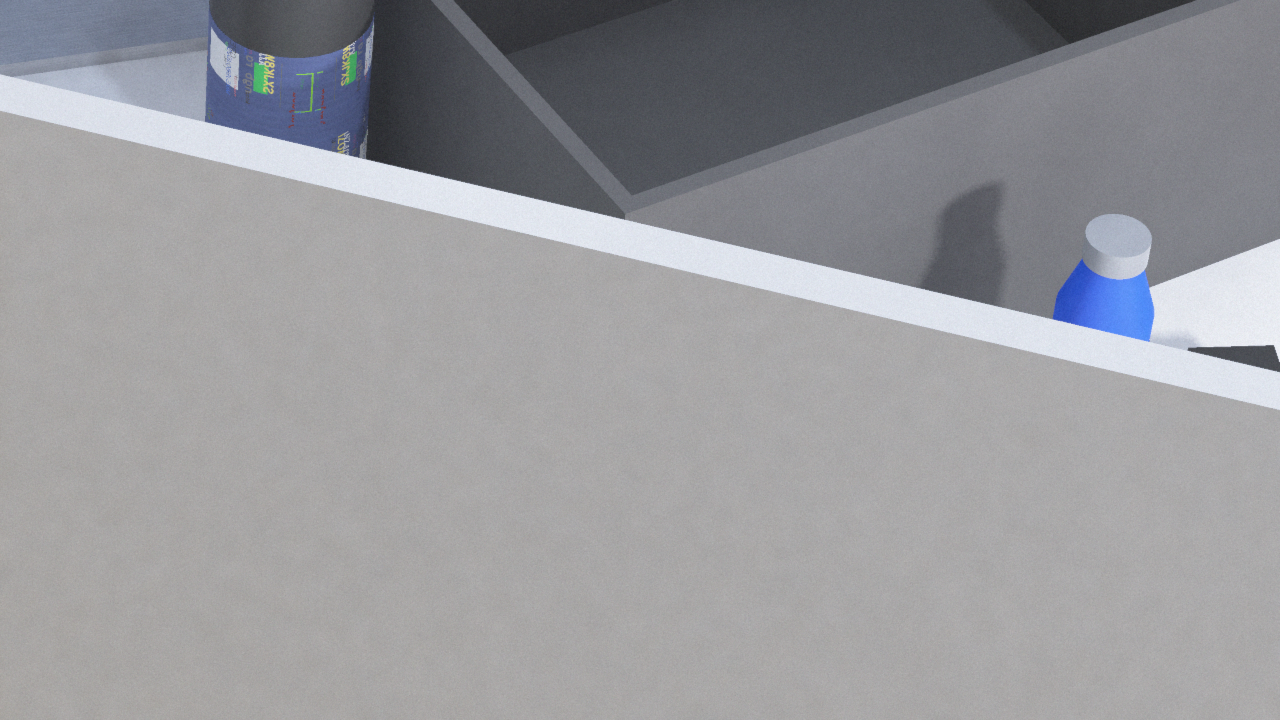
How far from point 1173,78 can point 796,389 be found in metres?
0.567

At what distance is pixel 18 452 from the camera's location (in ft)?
6.741

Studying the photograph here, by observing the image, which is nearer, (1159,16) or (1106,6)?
(1159,16)

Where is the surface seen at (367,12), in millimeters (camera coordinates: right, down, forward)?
(-125, -159, 2388)

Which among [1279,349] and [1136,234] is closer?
[1136,234]

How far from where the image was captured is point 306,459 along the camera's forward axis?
79.39 inches

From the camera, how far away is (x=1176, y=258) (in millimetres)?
2534

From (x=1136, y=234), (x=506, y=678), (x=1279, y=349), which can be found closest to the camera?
(x=506, y=678)

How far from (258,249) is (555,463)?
0.140 m

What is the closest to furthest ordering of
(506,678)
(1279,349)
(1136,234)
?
1. (506,678)
2. (1136,234)
3. (1279,349)

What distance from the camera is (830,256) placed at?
7.817 ft

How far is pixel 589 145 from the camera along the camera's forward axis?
2578mm

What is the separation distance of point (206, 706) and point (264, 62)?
1.242ft

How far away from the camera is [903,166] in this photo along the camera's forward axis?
237.1 cm

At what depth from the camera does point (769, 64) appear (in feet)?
8.651

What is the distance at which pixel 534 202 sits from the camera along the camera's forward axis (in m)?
1.927

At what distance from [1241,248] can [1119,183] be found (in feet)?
0.379

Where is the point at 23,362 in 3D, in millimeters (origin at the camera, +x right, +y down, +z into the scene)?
(-239, 1, 2022)

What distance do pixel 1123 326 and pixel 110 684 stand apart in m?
0.512

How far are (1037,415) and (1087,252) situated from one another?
0.447 meters

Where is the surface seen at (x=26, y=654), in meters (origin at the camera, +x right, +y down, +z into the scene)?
(-0.250, 0.120, 2.129)

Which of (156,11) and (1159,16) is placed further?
(156,11)

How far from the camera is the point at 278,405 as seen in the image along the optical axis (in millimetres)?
2002
